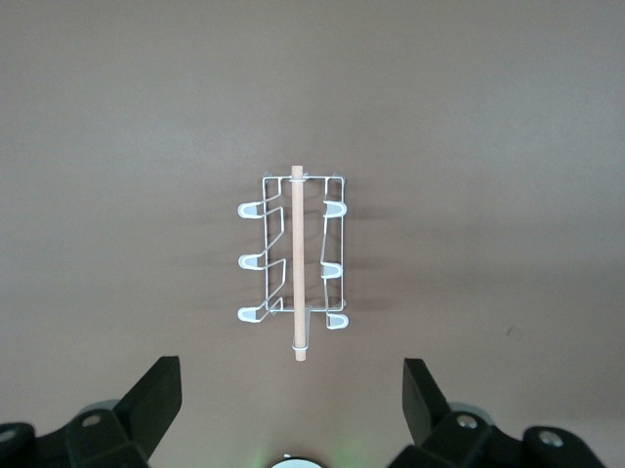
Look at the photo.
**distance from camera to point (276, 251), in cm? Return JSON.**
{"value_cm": 64.4}

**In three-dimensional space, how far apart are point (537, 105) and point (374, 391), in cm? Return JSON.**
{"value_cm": 55.4}

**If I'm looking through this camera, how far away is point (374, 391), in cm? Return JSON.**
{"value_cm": 68.2}

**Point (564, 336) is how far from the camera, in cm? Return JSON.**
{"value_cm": 65.8}

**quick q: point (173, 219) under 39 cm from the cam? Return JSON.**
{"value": false}

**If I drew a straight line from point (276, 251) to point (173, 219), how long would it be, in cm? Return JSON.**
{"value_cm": 18.3}

